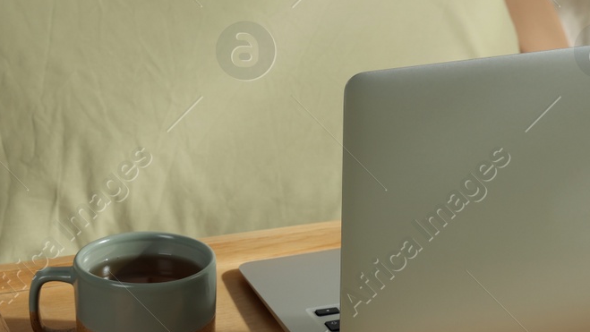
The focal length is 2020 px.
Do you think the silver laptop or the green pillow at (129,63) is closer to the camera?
The silver laptop.
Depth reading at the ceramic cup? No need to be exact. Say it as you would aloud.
One hundred twenty-eight centimetres.
